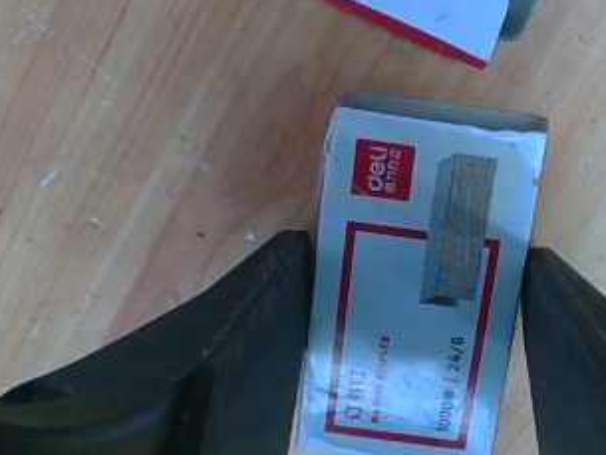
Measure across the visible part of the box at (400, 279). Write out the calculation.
Actual size ≈ 3.6 cm
Edges: (317, 267), (518, 297)
Apparent size = √((518 − 317)² + (297 − 267)²) = 203 px
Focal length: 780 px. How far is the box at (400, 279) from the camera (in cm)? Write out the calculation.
Depth = focal length × actual size / apparent size = 780 × 3.6 / 203 = 13.8 cm
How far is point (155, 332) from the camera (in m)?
0.10
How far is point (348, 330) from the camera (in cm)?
14.0
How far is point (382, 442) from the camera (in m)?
0.15
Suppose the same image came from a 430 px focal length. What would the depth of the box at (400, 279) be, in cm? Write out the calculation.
Depth = focal length × actual size / apparent size = 430 × 3.6 / 203 = 7.6 cm
